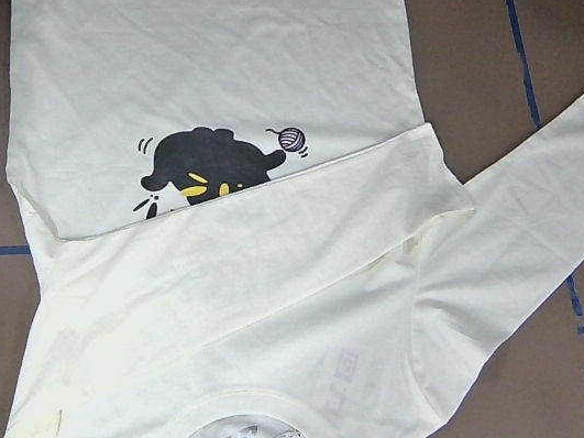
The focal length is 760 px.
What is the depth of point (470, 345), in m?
0.780
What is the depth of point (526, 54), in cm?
95.9
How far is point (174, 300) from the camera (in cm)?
80.3
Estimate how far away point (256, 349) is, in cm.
78.0
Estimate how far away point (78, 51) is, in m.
0.922
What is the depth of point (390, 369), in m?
0.782
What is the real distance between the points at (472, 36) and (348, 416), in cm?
49.2
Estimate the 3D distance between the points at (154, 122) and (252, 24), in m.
0.181
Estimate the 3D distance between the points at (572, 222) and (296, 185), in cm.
31.6
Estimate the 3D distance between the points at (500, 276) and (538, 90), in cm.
24.8
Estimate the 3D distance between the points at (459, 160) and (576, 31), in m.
0.252
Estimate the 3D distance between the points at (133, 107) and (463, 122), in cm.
39.5
